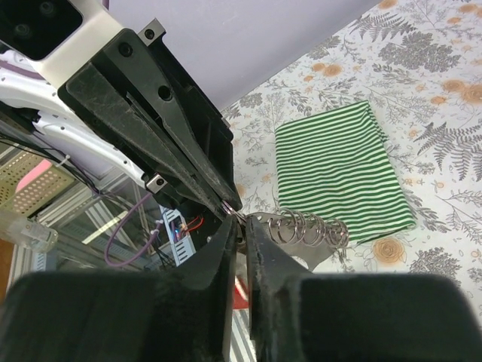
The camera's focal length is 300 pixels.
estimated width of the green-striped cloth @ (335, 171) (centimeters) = 19
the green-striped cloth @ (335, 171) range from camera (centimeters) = 51
